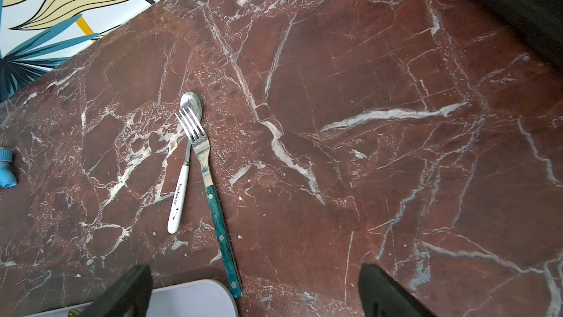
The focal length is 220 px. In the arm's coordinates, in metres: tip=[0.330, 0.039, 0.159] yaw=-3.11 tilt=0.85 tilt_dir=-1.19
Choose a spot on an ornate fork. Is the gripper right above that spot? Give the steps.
Ornate fork: at (189, 121)
Where the gripper would land: (305, 248)
Error right in the picture ≈ -0.142 m
Error up in the picture ≈ 0.144 m
Picture right, in the arm's axes = (cos(yaw), sin(yaw)) = (cos(-3.11), sin(-3.11)) = (-1.000, -0.032)
Picture up, in the arm's axes = (-sin(yaw), cos(yaw)) = (0.032, -1.000)
Move = error right × picture right + error up × picture up = -0.142 × (-1.000, -0.032) + 0.144 × (0.032, -1.000) = (0.147, -0.139) m
New position = tip + move = (0.330, 0.039) + (0.147, -0.139) = (0.477, -0.100) m
Distance to move = √(0.147² + (-0.139)²) = 0.202 m
Lined up (within 0.02 m)? 0.202 ≥ 0.02, so no
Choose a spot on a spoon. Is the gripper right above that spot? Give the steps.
Spoon: at (189, 100)
Where the gripper would land: (305, 248)
Error right in the picture ≈ -0.144 m
Error up in the picture ≈ 0.172 m
Picture right, in the arm's axes = (cos(yaw), sin(yaw)) = (cos(-3.11), sin(-3.11)) = (-1.000, -0.032)
Picture up, in the arm's axes = (-sin(yaw), cos(yaw)) = (0.032, -1.000)
Move = error right × picture right + error up × picture up = -0.144 × (-1.000, -0.032) + 0.172 × (0.032, -1.000) = (0.150, -0.167) m
New position = tip + move = (0.330, 0.039) + (0.150, -0.167) = (0.480, -0.128) m
Distance to move = √(0.150² + (-0.167)²) = 0.224 m
Lined up (within 0.02 m)? 0.224 ≥ 0.02, so no
